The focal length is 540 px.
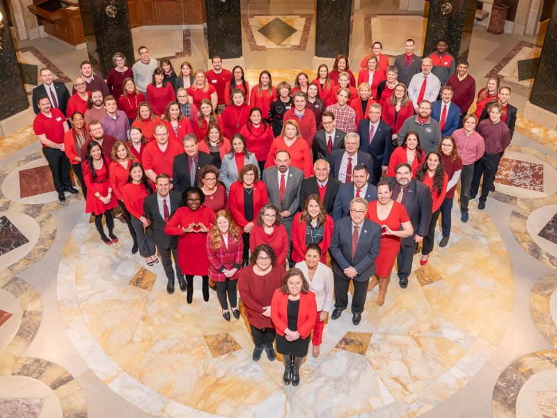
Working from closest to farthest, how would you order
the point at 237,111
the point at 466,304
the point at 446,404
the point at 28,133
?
1. the point at 446,404
2. the point at 466,304
3. the point at 237,111
4. the point at 28,133

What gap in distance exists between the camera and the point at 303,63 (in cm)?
1230

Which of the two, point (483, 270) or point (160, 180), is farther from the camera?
point (483, 270)

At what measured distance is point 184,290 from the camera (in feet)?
20.5

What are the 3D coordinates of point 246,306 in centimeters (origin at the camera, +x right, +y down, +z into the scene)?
(-29, 89, 493)

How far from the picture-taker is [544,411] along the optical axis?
16.1 feet

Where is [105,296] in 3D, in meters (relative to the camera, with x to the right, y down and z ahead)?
(-1.98, 1.00, 6.21)

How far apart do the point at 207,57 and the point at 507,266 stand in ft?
25.7

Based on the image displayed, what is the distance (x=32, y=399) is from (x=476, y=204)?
6011mm

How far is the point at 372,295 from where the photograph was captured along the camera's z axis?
6156 millimetres

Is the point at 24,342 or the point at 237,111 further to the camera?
the point at 237,111

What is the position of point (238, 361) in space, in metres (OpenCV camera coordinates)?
(-0.40, 1.51, 5.39)

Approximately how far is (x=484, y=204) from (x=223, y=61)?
616 centimetres

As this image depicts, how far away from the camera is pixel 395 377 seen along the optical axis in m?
5.21

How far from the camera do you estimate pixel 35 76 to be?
1195cm

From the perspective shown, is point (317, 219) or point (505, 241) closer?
point (317, 219)

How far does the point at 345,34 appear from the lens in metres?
11.0

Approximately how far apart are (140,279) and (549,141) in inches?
281

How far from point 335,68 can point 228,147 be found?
2.64m

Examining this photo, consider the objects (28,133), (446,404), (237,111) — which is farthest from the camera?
(28,133)

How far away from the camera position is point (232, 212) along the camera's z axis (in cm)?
581

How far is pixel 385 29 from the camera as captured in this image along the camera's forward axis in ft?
46.1

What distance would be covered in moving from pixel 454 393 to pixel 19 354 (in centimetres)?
431
